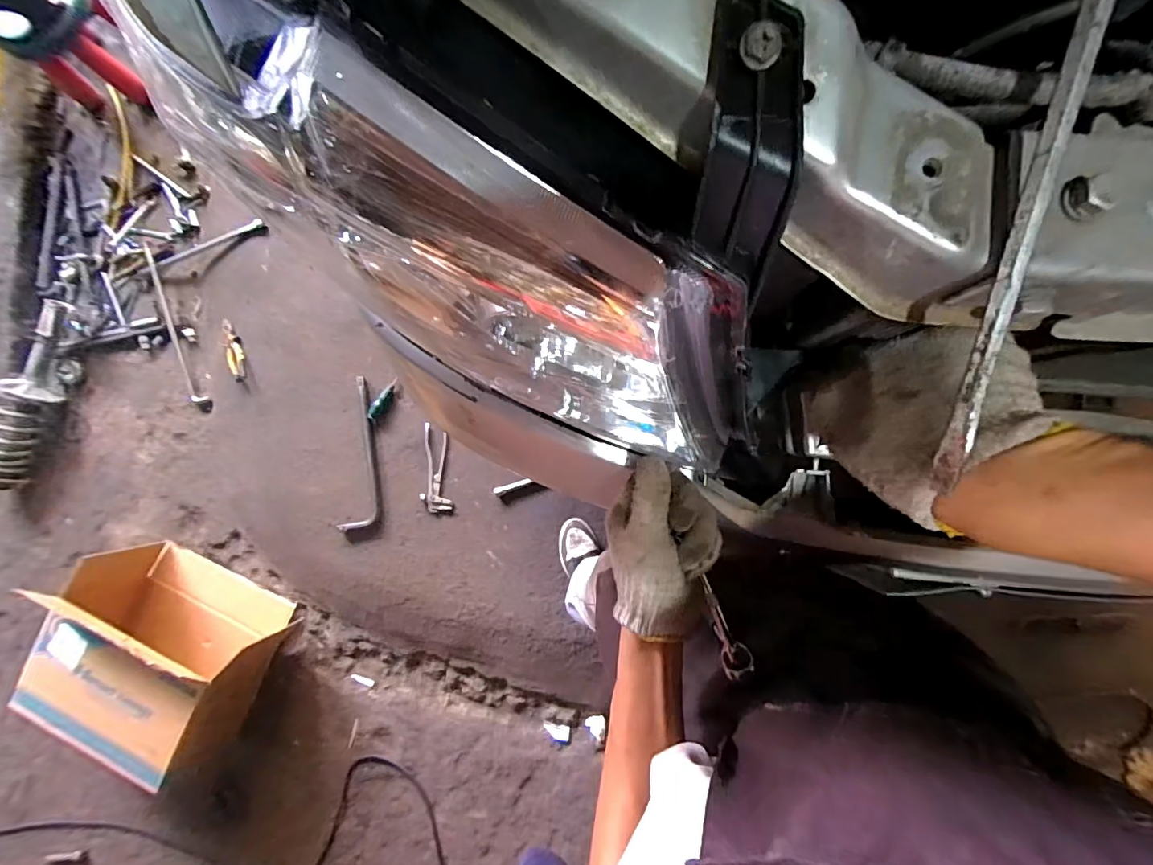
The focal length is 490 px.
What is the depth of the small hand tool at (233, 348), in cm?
149.2
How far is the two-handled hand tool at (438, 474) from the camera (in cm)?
136.1
